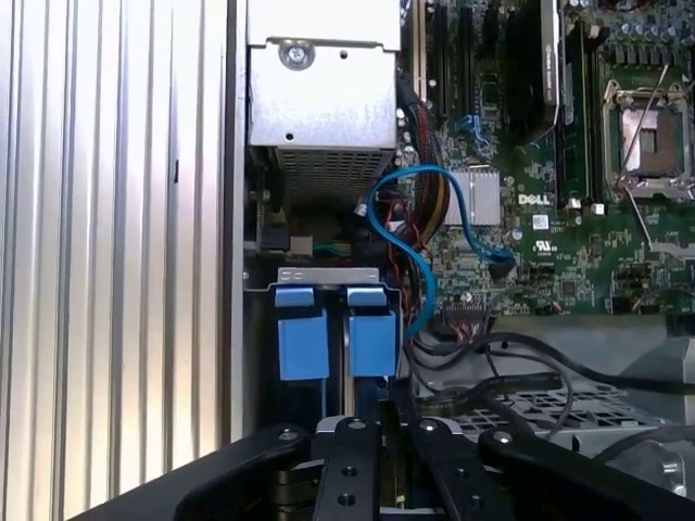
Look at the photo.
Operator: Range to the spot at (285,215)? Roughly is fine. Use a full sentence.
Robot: Relative to the camera, the spot at (285,215) sits at a depth of 23 centimetres.
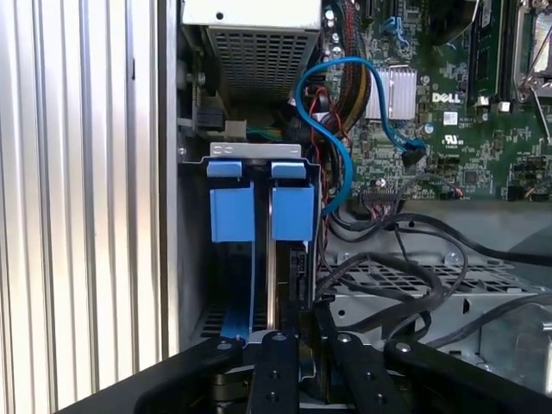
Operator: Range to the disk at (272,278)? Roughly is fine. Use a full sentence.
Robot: Relative to the camera, the disk at (272,278) sits at a depth of 18 centimetres.
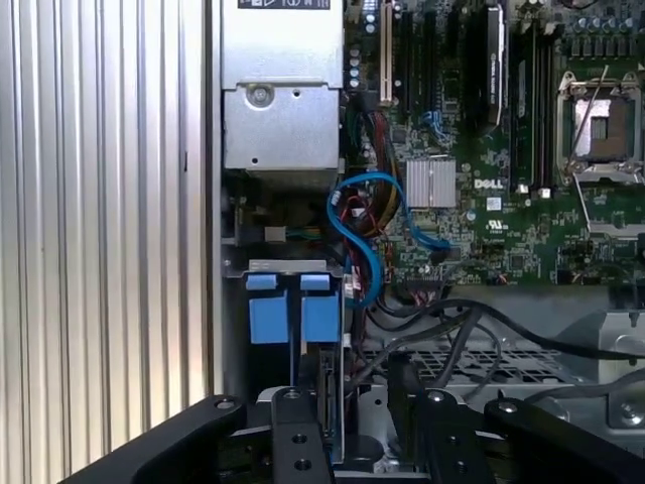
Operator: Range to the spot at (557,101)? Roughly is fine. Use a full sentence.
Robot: Relative to the camera, the spot at (557,101) sits at a depth of 36 centimetres.
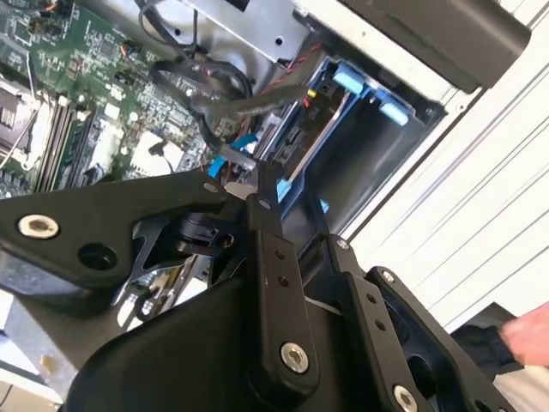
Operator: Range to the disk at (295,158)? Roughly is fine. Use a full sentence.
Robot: Relative to the camera, the disk at (295,158) sits at a depth of 21 centimetres.
